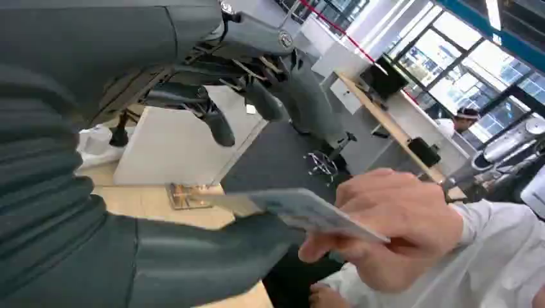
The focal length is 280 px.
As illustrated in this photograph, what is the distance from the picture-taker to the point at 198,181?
22.46 inches

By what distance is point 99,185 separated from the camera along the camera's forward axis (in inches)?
17.04
